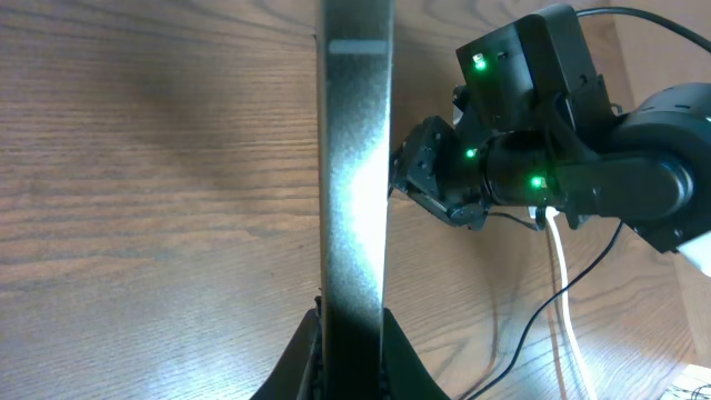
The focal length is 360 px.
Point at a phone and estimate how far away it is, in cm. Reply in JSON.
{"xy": [356, 167], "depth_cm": 5.7}
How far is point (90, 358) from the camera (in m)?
0.27
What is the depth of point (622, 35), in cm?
76.8
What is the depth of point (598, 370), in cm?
57.5
